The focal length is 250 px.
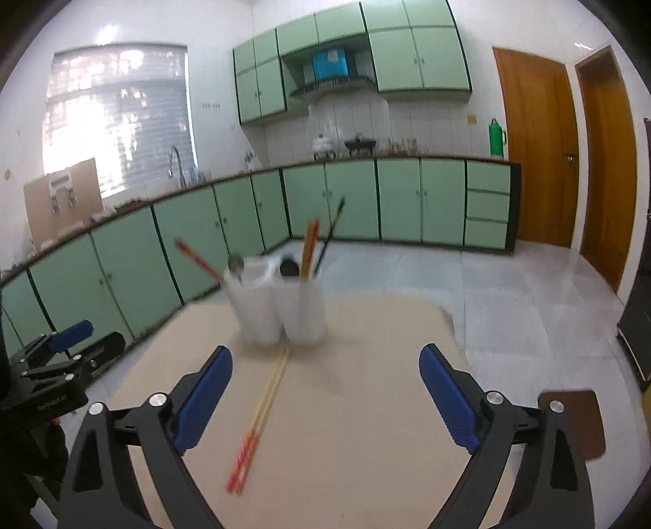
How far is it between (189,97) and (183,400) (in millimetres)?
2629

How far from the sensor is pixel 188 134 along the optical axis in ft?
5.766

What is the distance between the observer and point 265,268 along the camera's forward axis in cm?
38.1

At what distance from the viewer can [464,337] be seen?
1008 mm

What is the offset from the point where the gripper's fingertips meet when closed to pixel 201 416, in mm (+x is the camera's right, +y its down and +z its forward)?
(-47, 15, -55)

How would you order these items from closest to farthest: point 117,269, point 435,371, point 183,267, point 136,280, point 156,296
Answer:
point 435,371 < point 117,269 < point 136,280 < point 156,296 < point 183,267

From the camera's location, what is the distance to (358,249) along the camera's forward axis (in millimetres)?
2135

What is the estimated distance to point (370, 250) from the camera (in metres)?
2.081

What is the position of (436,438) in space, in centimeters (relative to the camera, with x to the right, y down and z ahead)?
(12.2, 17.7, 21.3)

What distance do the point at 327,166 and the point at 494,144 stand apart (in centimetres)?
146.5

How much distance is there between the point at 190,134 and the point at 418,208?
6.993ft

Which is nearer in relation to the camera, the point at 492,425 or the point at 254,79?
the point at 492,425

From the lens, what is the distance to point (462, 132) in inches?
70.96

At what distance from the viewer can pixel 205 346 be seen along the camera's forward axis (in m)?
0.405

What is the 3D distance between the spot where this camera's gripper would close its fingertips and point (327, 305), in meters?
0.356

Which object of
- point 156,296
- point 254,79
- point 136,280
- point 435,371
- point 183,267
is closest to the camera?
point 435,371

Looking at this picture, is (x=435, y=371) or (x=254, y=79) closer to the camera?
(x=435, y=371)

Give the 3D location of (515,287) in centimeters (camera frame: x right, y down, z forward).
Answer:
(121.9, 7.1, 126.6)

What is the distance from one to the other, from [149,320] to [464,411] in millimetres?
1640

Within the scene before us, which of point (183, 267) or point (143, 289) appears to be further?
point (183, 267)

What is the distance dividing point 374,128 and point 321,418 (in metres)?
2.568

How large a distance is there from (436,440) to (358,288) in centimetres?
132.7

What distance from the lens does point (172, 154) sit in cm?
159.4

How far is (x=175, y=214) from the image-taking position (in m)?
1.323

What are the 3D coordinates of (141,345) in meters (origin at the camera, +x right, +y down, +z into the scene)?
(-1.099, 0.409, 1.158)

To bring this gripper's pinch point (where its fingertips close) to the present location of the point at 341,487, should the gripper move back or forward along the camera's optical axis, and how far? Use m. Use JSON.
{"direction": "forward", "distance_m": 0.052}

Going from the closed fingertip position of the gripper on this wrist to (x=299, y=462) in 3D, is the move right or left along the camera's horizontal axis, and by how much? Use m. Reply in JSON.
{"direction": "left", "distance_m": 0.029}
